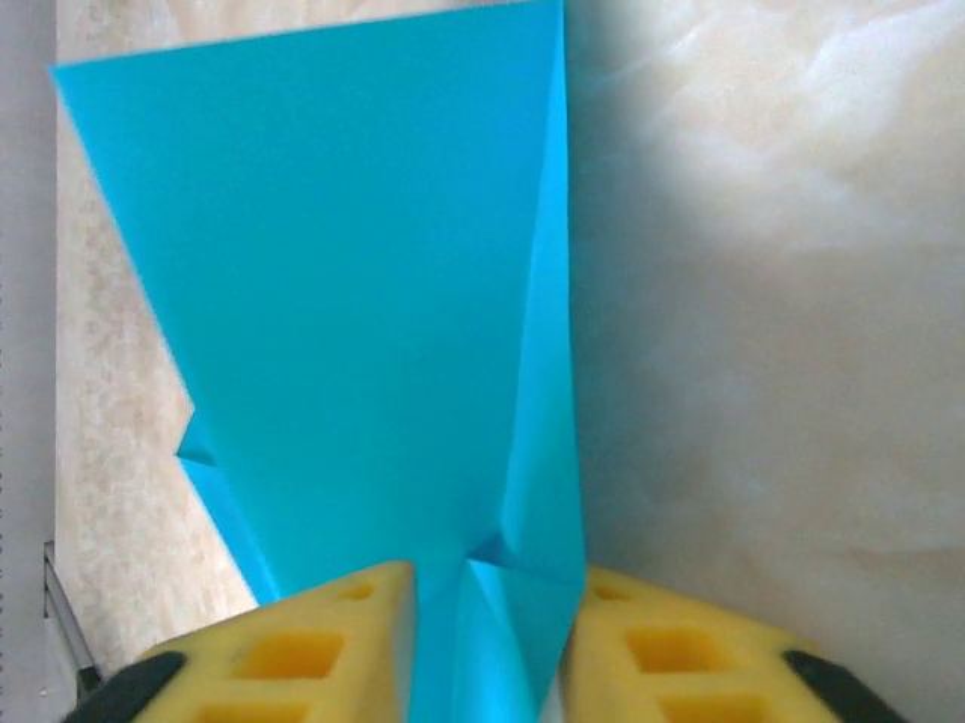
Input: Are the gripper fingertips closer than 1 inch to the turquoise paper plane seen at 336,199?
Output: no
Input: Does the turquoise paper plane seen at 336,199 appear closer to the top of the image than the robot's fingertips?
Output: yes
